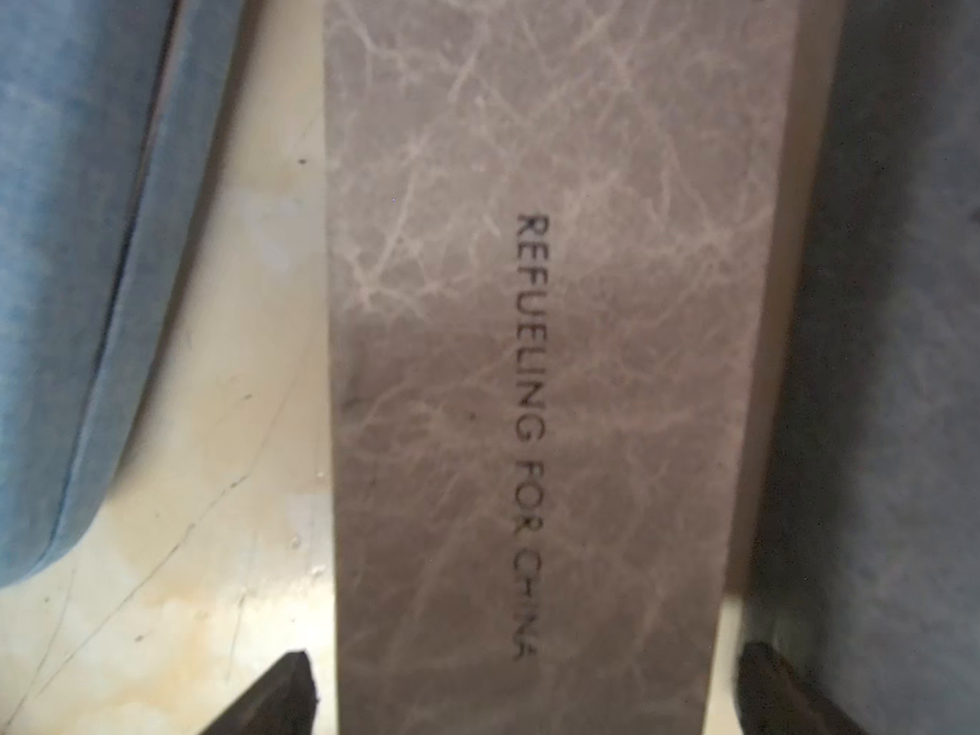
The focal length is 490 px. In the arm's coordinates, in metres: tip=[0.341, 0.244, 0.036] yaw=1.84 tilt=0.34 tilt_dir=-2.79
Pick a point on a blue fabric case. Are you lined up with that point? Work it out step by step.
Blue fabric case: pixel (22, 107)
Going straight down, the gripper lands at: (521, 692)
Offset right in the image ≈ -0.072 m
Offset up in the image ≈ 0.095 m
Image right, in the arm's axes = (cos(yaw), sin(yaw)) = (cos(1.84), sin(1.84)) = (-0.266, 0.964)
Image up, in the arm's axes = (-sin(yaw), cos(yaw)) = (-0.964, -0.266)
Move = offset right × image right + offset up × image up = -0.072 × (-0.266, 0.964) + 0.095 × (-0.964, -0.266) = (-0.072, -0.095) m
New position = tip + move = (0.341, 0.244) + (-0.072, -0.095) = (0.269, 0.149) m
Distance to move = √((-0.072)² + (-0.095)²) = 0.119 m
Lined up (within 0.02 m)? 0.119 ≥ 0.02, so no
